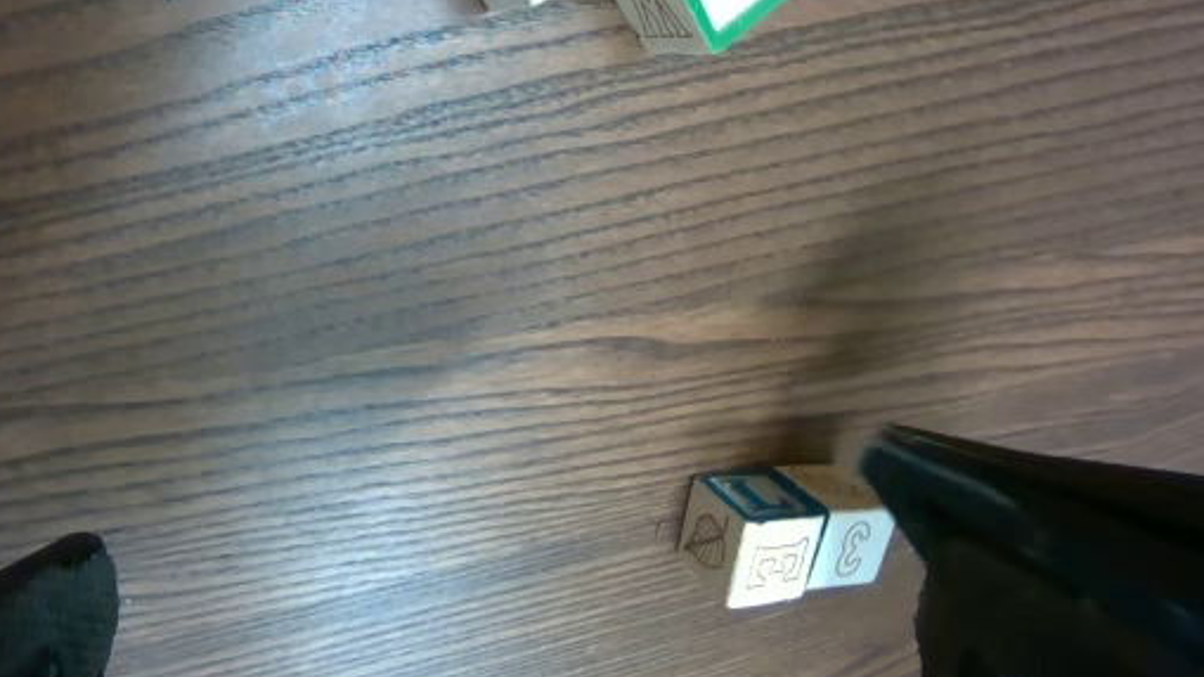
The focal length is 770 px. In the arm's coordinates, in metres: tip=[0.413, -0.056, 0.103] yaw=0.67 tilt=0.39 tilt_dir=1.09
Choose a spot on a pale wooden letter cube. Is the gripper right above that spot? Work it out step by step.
Pale wooden letter cube: at (753, 521)
Going straight down, the gripper lands at: (348, 317)
Offset right in the picture ≈ 0.111 m
Offset up in the picture ≈ -0.068 m
Picture right, in the arm's axes = (cos(yaw), sin(yaw)) = (cos(0.67), sin(0.67)) = (0.784, 0.621)
Picture up, in the arm's axes = (-sin(yaw), cos(yaw)) = (-0.621, 0.784)
Move = offset right * picture right + offset up * picture up = 0.111 * (0.784, 0.621) + (-0.068) * (-0.621, 0.784) = (0.129, 0.016) m
Target = tip + move = (0.413, -0.056) + (0.129, 0.016) = (0.542, -0.040) m
Length of the move = sqrt(0.129^2 + 0.016^2) = 0.130 m
Lined up (within 0.02 m)? 0.130 >= 0.02, so no
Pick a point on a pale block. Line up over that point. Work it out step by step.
Pale block: at (859, 529)
Going straight down, the gripper lands at: (348, 317)
Offset right in the picture ≈ 0.153 m
Offset up in the picture ≈ -0.079 m
Picture right, in the arm's axes = (cos(yaw), sin(yaw)) = (cos(0.67), sin(0.67)) = (0.784, 0.621)
Picture up, in the arm's axes = (-sin(yaw), cos(yaw)) = (-0.621, 0.784)
Move = offset right * picture right + offset up * picture up = 0.153 * (0.784, 0.621) + (-0.079) * (-0.621, 0.784) = (0.169, 0.033) m
Target = tip + move = (0.413, -0.056) + (0.169, 0.033) = (0.582, -0.023) m
Length of the move = sqrt(0.169^2 + 0.033^2) = 0.172 m
Already lined up (within 0.02 m)? 0.172 >= 0.02, so no
